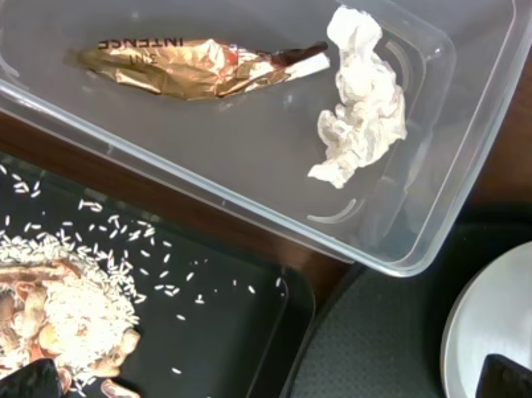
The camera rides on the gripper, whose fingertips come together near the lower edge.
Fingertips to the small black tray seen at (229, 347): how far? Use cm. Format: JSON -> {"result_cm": 22.4}
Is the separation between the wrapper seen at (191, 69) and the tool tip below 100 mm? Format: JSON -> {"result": false}
